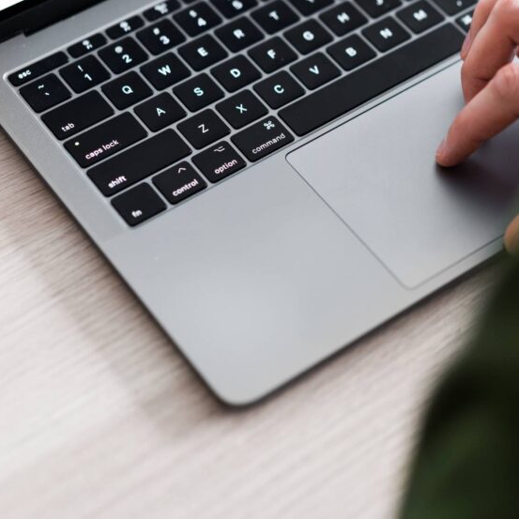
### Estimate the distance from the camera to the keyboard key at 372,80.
The keyboard key at 372,80 appears at a camera distance of 588 mm.

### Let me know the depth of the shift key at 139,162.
From the lens, the shift key at 139,162 is about 558 mm away.

